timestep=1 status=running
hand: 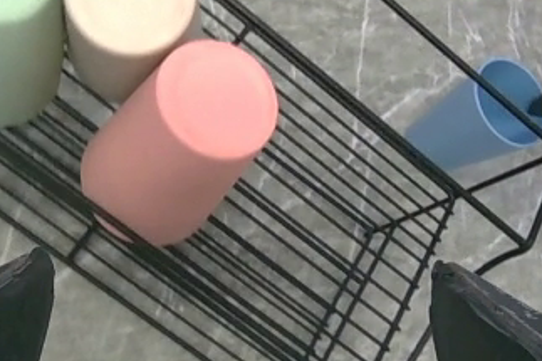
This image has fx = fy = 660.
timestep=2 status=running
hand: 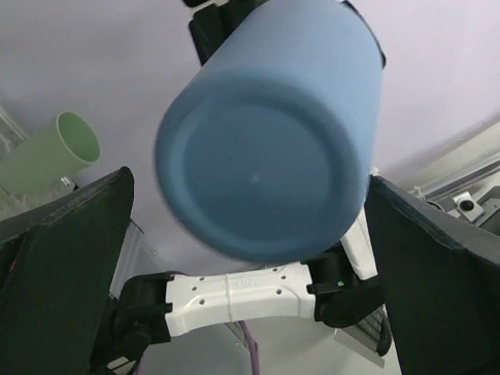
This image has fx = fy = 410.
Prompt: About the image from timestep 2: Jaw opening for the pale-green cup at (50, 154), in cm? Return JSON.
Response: {"value_cm": 7.3}

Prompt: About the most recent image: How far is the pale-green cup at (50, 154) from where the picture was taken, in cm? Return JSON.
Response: {"value_cm": 54.7}

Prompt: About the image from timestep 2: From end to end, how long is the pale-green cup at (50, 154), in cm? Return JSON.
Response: {"value_cm": 14.8}

